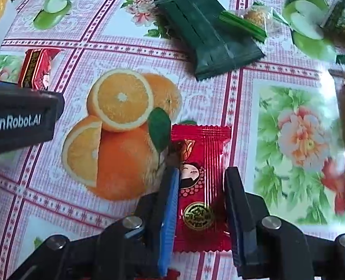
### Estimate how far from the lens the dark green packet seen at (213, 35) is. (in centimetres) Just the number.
16.8

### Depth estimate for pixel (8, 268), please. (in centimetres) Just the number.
12.3

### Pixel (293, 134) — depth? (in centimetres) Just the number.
14.2

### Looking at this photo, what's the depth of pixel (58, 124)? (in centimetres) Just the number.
16.0

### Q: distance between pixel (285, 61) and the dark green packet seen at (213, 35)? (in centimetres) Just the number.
5.6

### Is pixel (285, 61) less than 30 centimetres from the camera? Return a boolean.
true

